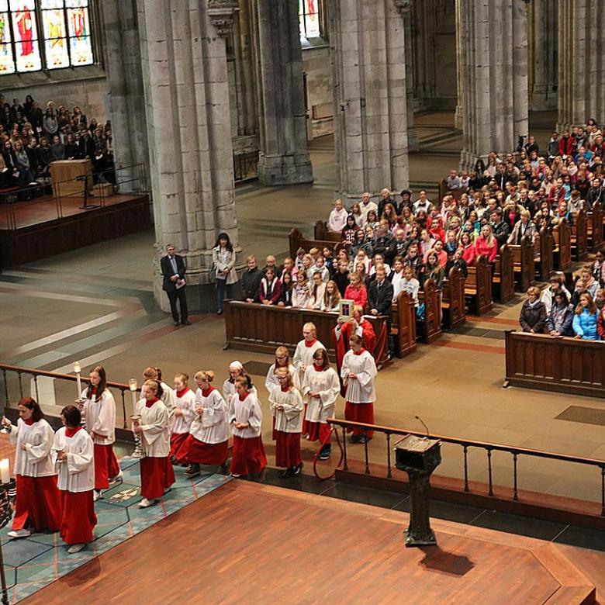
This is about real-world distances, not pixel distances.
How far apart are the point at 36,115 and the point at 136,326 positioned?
1363 centimetres

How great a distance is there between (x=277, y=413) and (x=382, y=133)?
1320 cm

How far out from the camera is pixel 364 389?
1571 cm

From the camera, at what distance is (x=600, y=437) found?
51.4ft

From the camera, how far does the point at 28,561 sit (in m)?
13.0

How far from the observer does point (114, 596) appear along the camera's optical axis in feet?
39.8

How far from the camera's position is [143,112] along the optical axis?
1220 inches

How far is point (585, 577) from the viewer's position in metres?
11.9

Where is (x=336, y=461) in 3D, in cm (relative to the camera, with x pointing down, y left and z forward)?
(204, -43, 1540)

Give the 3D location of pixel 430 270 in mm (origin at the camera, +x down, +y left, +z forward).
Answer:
(-546, -2166, 20469)

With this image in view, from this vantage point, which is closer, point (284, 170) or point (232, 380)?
point (232, 380)

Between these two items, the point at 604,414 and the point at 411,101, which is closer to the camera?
the point at 604,414

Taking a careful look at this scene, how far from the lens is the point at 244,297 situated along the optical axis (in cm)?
2084

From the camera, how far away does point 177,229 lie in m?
22.6

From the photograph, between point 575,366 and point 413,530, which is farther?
point 575,366

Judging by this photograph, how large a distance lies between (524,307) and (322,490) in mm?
5114

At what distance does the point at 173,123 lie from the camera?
22094 millimetres

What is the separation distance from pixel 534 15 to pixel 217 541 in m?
41.6

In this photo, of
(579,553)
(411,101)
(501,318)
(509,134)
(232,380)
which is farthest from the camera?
(411,101)

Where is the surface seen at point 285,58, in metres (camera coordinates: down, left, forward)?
(-7.04, 0.48, 34.78)

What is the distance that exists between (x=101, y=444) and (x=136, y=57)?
59.8 feet

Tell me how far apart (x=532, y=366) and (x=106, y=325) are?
27.2 feet

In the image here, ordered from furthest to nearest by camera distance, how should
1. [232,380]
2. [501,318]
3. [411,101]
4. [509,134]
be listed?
[411,101], [509,134], [501,318], [232,380]
